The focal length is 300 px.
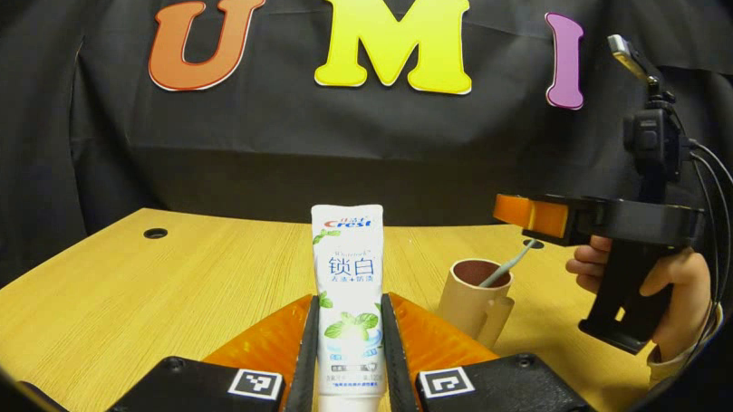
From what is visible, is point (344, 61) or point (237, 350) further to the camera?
point (344, 61)

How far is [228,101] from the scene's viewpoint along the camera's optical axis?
1.683 feet

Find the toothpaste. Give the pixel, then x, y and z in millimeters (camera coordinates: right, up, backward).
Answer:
(346, 299), at (-9, -49, -128)

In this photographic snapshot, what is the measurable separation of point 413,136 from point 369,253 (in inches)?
19.53

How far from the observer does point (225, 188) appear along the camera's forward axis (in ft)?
1.89

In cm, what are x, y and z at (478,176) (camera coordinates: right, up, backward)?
(26.4, 7.5, -63.9)

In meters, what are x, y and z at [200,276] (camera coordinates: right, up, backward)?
(-0.243, -0.126, -0.370)

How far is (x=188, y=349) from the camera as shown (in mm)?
231

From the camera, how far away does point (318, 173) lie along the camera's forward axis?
59.4 cm

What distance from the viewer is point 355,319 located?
123 mm

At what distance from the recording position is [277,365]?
8.5 cm

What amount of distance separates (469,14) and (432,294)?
65.6 cm

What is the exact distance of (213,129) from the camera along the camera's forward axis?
20.56 inches

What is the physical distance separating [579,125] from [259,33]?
0.82 metres

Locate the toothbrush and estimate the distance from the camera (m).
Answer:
(497, 273), 0.274 m

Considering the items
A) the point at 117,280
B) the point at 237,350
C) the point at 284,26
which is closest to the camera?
the point at 237,350

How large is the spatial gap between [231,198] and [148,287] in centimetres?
31.8

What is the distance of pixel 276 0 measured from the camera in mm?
462

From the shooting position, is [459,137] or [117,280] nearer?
[117,280]
